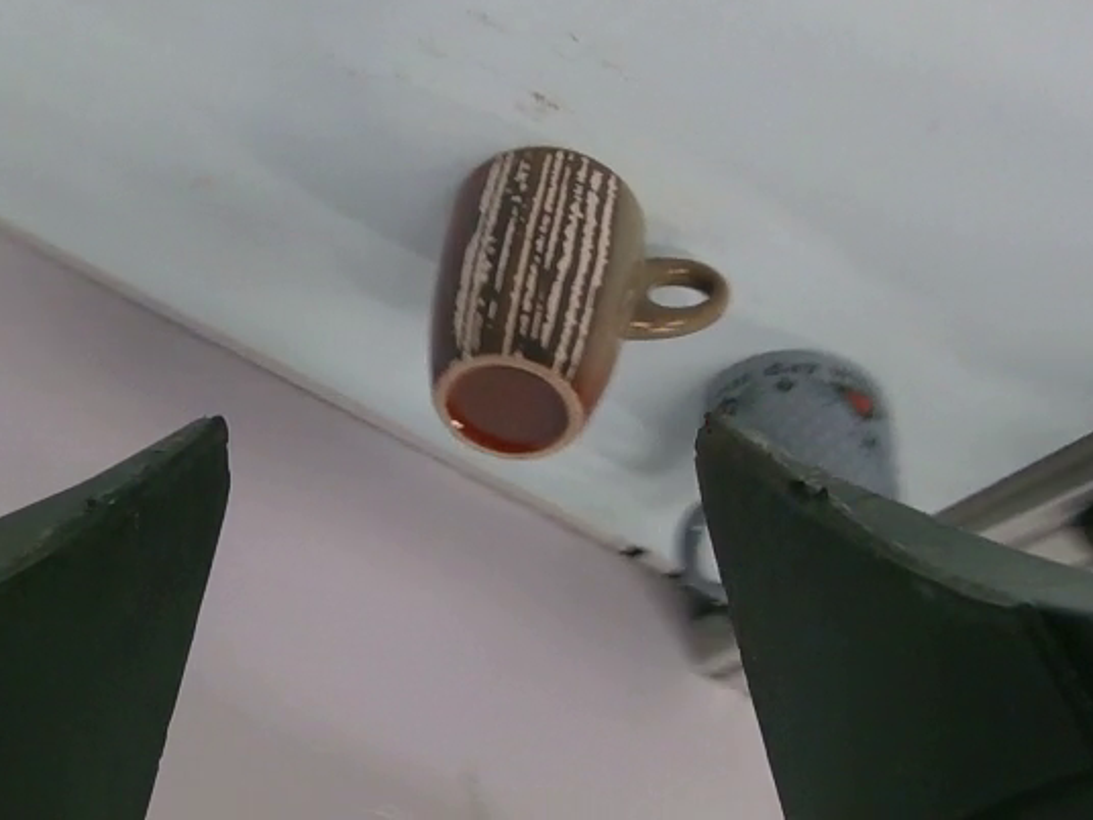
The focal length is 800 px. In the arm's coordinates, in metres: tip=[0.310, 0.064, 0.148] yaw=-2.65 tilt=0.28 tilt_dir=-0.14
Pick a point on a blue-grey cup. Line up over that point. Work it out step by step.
Blue-grey cup: at (792, 402)
Spot straight below the gripper: (563, 114)
Gap right in the image: about 0.090 m
Gap up in the image: about -0.090 m
Image right, in the arm's axes = (cos(yaw), sin(yaw)) = (cos(-2.65), sin(-2.65)) = (-0.882, -0.472)
Image up, in the arm's axes = (-sin(yaw), cos(yaw)) = (0.472, -0.882)
Move = gap right * image right + gap up * image up = 0.090 * (-0.882, -0.472) + (-0.090) * (0.472, -0.882) = (-0.122, 0.037) m
Target = tip + move = (0.310, 0.064) + (-0.122, 0.037) = (0.188, 0.101) m
Distance to move = sqrt((-0.122)^2 + 0.037^2) = 0.127 m
Lined up to begin with (within 0.02 m)? 0.127 >= 0.02, so no
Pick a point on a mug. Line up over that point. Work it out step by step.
Mug: at (537, 300)
Spot straight below the gripper: (563, 114)
Gap right in the image: about 0.004 m
Gap up in the image: about -0.022 m
Image right, in the arm's axes = (cos(yaw), sin(yaw)) = (cos(-2.65), sin(-2.65)) = (-0.882, -0.472)
Image up, in the arm's axes = (-sin(yaw), cos(yaw)) = (0.472, -0.882)
Move = gap right * image right + gap up * image up = 0.004 * (-0.882, -0.472) + (-0.022) * (0.472, -0.882) = (-0.014, 0.018) m
Target = tip + move = (0.310, 0.064) + (-0.014, 0.018) = (0.296, 0.082) m
Distance to move = sqrt((-0.014)^2 + 0.018^2) = 0.023 m
Lined up to begin with (within 0.02 m)? 0.023 >= 0.02, so no
